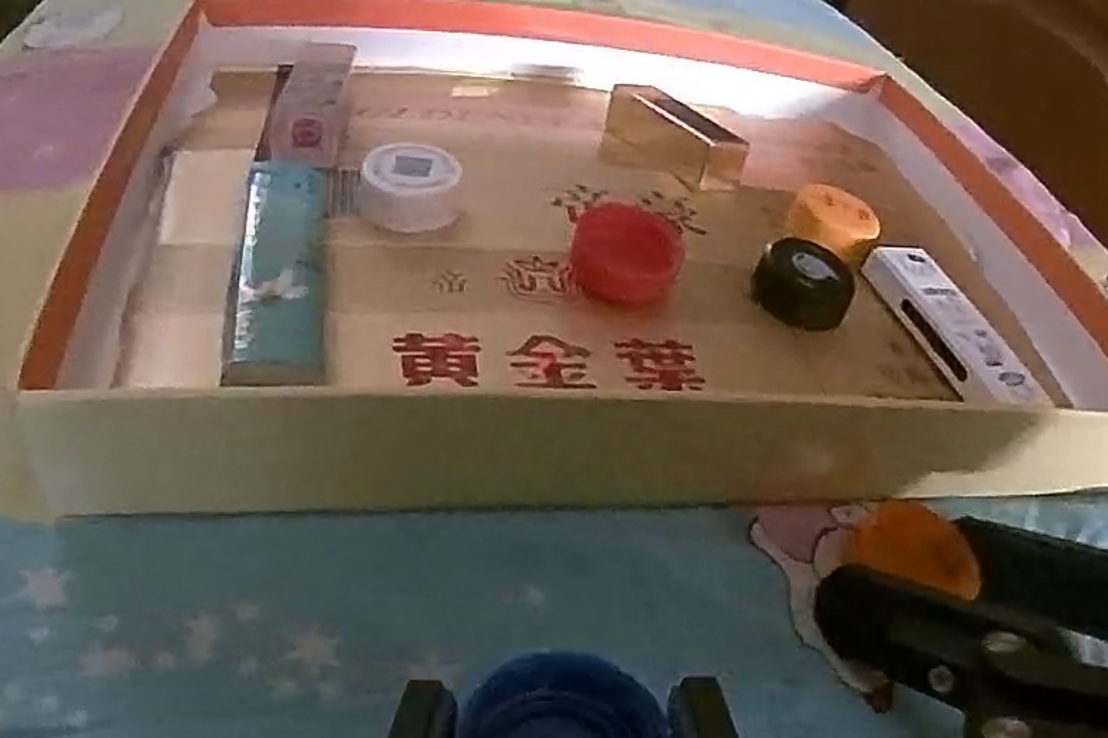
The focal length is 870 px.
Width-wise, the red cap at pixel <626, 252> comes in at 3 centimetres.
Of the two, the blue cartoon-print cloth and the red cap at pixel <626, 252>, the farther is the red cap.
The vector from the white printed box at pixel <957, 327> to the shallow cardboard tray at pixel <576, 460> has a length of 14 centimetres.
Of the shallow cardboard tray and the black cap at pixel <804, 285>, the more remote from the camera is the black cap.
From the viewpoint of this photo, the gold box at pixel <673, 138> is 28 centimetres away.
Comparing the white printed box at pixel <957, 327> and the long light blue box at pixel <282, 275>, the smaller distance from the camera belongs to the long light blue box.
